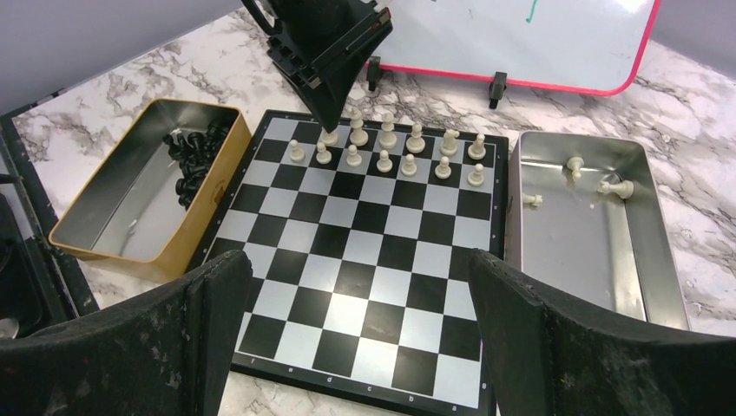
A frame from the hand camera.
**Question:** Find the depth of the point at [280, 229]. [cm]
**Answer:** 36.1cm

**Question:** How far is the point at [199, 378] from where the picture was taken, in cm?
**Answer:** 10.6cm

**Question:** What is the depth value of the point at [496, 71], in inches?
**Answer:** 17.1in

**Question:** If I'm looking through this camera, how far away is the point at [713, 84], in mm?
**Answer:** 452mm

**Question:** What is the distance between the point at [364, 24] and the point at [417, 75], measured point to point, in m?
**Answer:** 0.198m

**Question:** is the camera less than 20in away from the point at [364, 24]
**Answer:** yep

